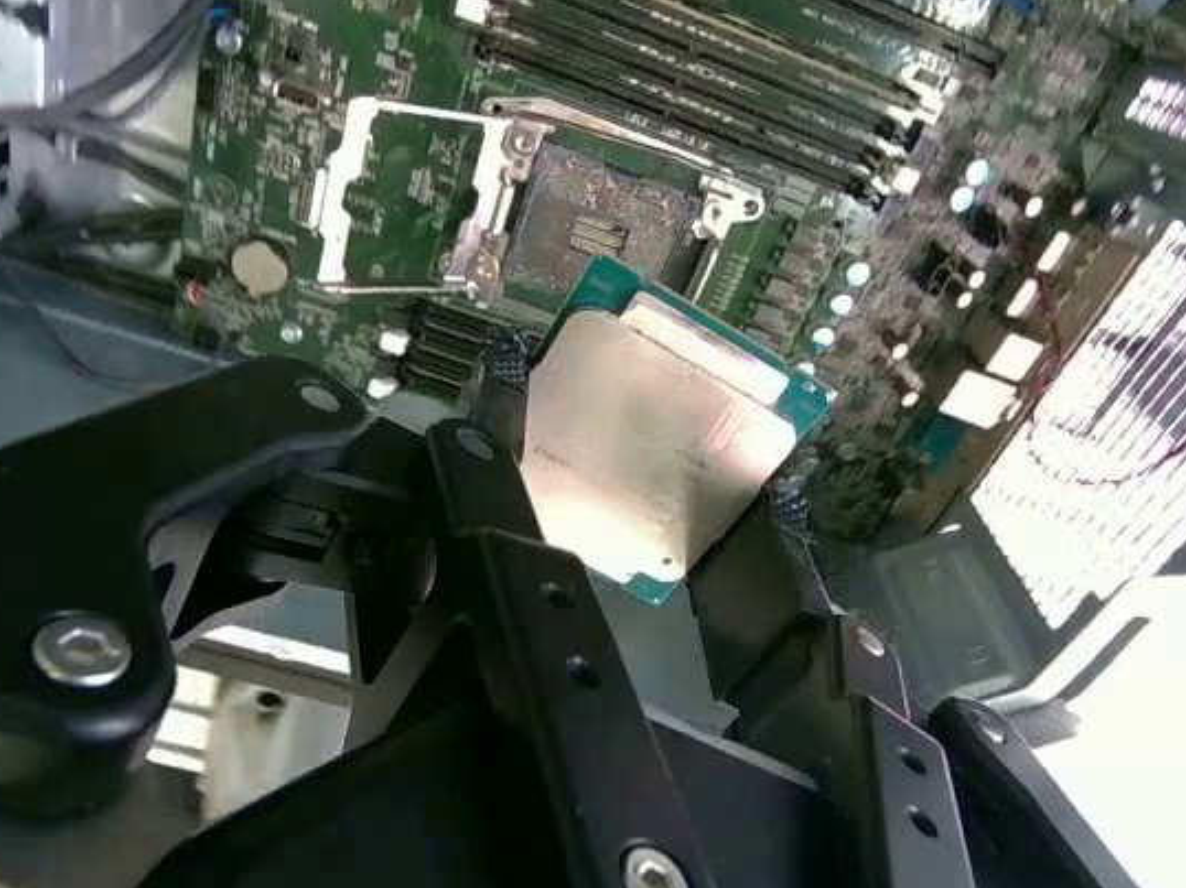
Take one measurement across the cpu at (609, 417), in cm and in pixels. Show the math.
Actual span ≈ 4.3 cm
Opposite edges: (532, 369), (748, 502)
Apparent span = √((748 - 532)² + (502 - 369)²) = 254 px
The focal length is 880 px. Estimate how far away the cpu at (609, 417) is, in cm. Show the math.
Distance from the camera = focal length × actual span / apparent span = 880 × 4.3 / 254 = 14.9 cm
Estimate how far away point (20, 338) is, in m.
0.309
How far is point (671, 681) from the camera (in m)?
0.282
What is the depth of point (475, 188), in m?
0.304
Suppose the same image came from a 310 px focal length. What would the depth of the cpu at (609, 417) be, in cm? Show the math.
Distance from the camera = focal length × actual span / apparent span = 310 × 4.3 / 254 = 5.2 cm
